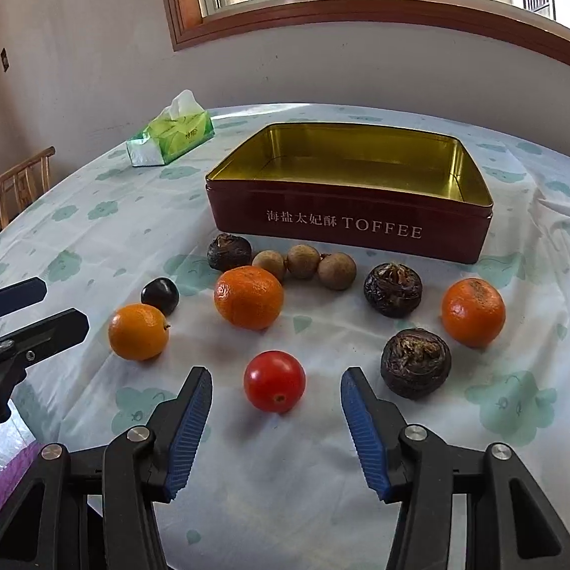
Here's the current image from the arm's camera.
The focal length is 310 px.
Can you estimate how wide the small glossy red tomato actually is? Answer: I'd put it at 2.9 cm.
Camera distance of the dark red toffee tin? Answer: The camera is 23.0 cm from the dark red toffee tin.
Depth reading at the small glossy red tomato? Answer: 13.8 cm or so.
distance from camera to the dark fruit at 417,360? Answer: About 13.6 cm.
